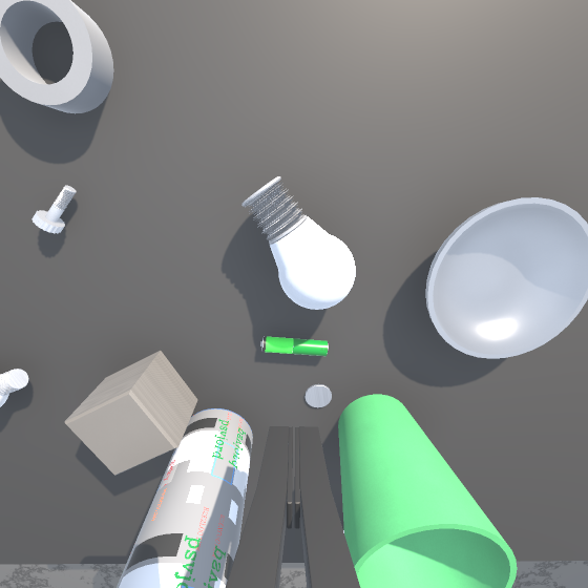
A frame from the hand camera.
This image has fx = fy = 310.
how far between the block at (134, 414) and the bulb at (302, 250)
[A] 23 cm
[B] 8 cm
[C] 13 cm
C
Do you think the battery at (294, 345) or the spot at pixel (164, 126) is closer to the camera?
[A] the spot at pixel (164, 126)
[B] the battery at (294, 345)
A
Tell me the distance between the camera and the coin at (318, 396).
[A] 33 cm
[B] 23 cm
B
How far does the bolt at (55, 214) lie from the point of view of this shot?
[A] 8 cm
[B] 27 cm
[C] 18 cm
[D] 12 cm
C
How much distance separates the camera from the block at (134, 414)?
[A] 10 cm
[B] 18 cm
B
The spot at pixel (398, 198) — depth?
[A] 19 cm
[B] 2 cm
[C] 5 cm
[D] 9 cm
A
